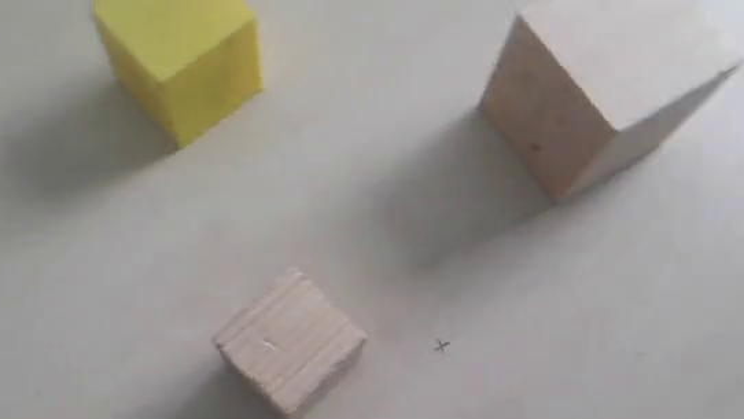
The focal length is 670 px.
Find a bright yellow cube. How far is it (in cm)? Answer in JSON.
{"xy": [184, 55], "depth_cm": 32.7}
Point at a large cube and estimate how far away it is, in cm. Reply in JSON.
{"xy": [596, 78], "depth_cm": 31.2}
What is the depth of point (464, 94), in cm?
40.1
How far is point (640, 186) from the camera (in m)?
0.390
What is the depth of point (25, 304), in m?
0.347
